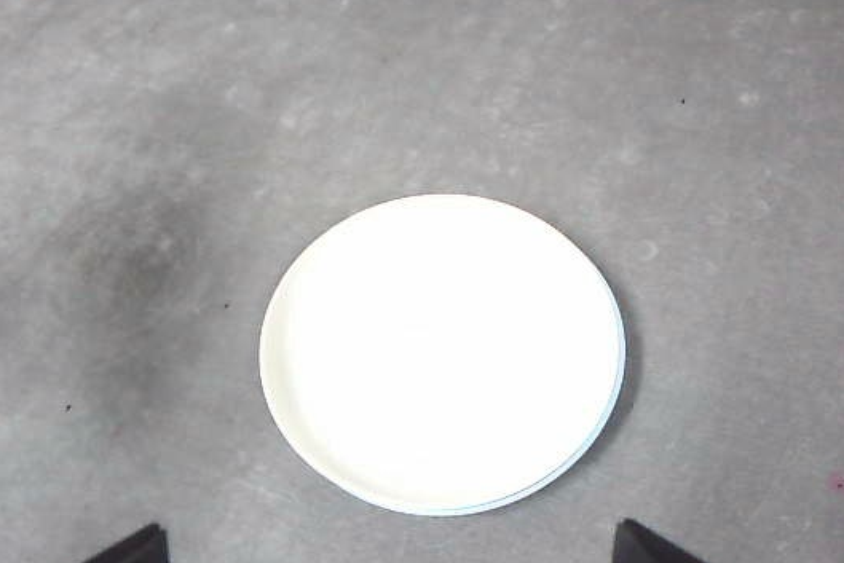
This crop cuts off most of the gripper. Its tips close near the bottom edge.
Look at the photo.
(1) Am I, at my fingertips, closer than 200 millimetres to the white plate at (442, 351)?
Solution: No
